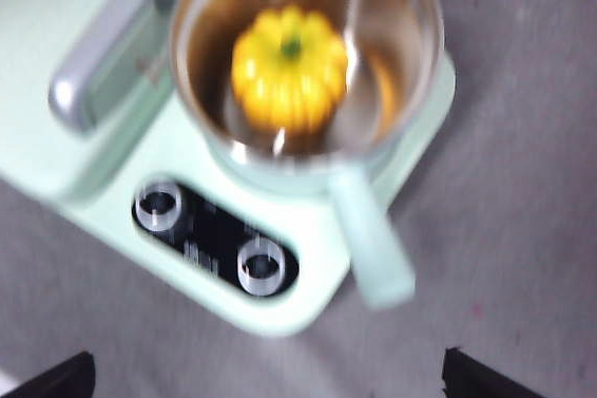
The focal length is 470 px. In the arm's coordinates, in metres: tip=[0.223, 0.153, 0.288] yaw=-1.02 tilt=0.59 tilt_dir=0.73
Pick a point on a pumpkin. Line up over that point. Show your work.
Pumpkin: pixel (290, 65)
Where the gripper would land: (304, 356)
Gap right in the image ≈ -0.005 m
Gap up in the image ≈ 0.183 m
Image right, in the arm's axes = (cos(yaw), sin(yaw)) = (cos(-1.02), sin(-1.02)) = (0.523, -0.852)
Image up, in the arm's axes = (-sin(yaw), cos(yaw)) = (0.852, 0.523)
Move = gap right * image right + gap up * image up = -0.005 * (0.523, -0.852) + 0.183 * (0.852, 0.523) = (0.153, 0.100) m
New position = tip + move = (0.223, 0.153) + (0.153, 0.100) = (0.376, 0.253) m
Length of the move = sqrt(0.153^2 + 0.100^2) = 0.183 m
Lined up already (within 0.02 m)? 0.183 >= 0.02, so no
